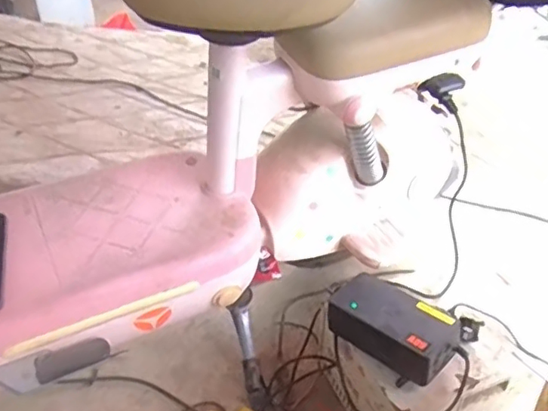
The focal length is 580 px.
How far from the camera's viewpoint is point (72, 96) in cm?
173.9

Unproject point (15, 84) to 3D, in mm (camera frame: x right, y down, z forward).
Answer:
(-739, -344, 1660)

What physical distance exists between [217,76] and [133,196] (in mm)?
255

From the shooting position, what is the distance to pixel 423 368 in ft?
2.47

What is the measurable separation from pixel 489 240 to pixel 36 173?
97.6 cm

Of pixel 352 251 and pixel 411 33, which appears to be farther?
pixel 352 251

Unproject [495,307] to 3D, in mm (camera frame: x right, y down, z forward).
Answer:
(350, 160, 918)

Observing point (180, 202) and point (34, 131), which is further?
point (34, 131)

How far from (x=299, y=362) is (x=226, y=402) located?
0.14 meters

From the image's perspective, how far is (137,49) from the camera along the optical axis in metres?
2.20

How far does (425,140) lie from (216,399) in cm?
59.8

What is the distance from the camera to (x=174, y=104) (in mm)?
1823

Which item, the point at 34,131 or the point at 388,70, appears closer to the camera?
the point at 388,70

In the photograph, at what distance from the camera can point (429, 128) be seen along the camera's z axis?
3.618 ft

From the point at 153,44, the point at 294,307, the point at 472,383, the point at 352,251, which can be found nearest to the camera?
the point at 472,383

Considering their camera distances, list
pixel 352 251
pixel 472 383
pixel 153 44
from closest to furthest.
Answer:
1. pixel 472 383
2. pixel 352 251
3. pixel 153 44

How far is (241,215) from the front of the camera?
0.91 meters

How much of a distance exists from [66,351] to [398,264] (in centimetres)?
55.2

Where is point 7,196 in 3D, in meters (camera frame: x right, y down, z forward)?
(-0.406, -0.013, 0.887)

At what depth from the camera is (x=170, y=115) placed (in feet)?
5.61

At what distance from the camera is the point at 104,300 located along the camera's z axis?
78.9 cm

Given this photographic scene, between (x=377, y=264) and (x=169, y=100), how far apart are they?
1.06 m

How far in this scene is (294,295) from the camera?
1.18m
